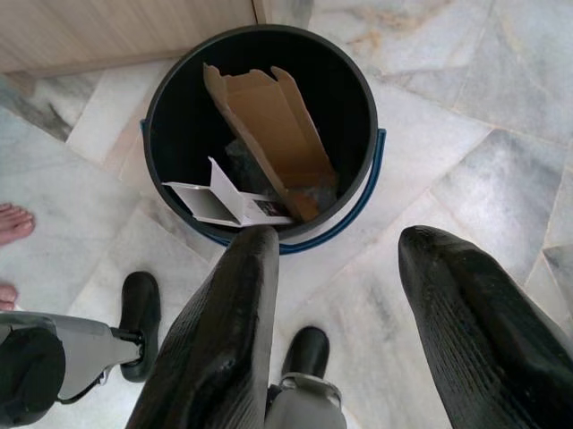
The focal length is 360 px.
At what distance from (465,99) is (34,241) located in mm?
924

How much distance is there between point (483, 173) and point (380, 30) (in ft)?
1.203

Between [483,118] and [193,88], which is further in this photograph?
[483,118]

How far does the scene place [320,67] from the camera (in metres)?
0.495

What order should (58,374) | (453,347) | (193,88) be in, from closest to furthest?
(453,347), (58,374), (193,88)

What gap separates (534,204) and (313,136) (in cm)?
44.5

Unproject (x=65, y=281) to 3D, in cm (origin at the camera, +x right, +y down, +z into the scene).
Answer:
(-43.5, 14.3, 71.7)

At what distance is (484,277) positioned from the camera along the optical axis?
65mm

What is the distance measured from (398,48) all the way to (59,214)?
78.9 cm

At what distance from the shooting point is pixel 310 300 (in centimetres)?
66.4

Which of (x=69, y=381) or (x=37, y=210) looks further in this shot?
(x=37, y=210)

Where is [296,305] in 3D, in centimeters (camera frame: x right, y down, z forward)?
(2.4, 17.5, 66.4)

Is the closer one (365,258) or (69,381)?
(69,381)

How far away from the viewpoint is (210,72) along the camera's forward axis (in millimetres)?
493

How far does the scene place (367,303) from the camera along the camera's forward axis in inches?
25.72

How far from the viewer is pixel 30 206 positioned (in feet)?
2.489

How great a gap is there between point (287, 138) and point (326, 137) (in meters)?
0.078

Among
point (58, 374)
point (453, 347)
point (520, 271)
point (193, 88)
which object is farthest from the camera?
point (520, 271)

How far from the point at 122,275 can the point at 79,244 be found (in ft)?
0.383

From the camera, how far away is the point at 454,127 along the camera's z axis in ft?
2.312

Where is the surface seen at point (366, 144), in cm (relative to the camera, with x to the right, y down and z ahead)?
(10.4, -8.3, 45.2)

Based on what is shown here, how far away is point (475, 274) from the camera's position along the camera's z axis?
67 millimetres

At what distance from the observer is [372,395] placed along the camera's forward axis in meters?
0.622
